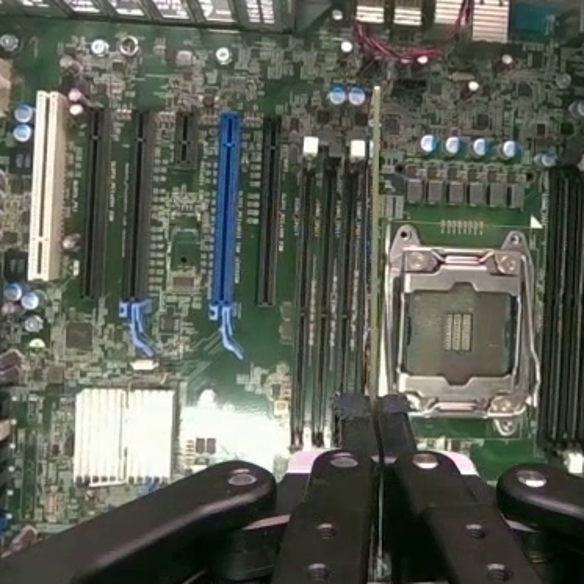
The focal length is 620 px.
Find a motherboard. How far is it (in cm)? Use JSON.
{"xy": [241, 227], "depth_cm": 30.0}
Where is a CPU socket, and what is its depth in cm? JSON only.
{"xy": [457, 329], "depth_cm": 30.7}
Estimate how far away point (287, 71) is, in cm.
30.3
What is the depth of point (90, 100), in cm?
29.1
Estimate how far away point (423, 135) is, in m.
0.309
